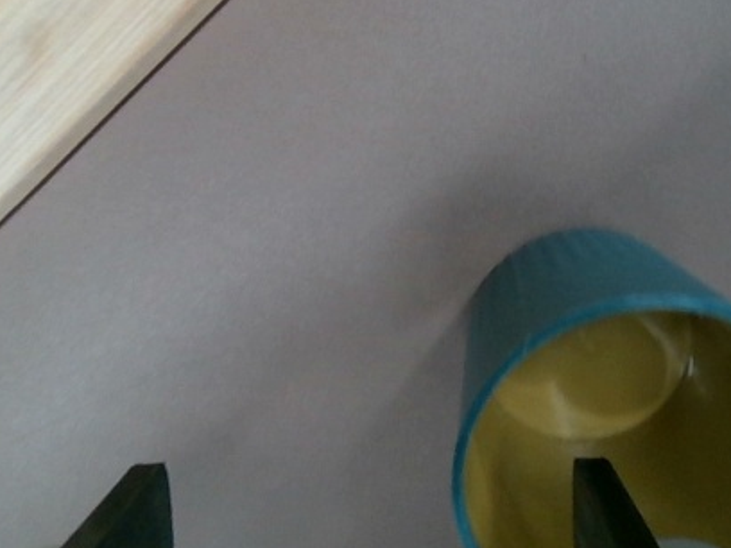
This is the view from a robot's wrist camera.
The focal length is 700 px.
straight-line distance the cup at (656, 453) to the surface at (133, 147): 20 cm
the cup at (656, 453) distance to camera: 22 cm
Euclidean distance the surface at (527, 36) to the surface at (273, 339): 13 cm
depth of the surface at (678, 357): 22 cm
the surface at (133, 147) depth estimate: 24 cm
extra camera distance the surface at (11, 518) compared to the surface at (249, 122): 5 cm
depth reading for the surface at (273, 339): 25 cm
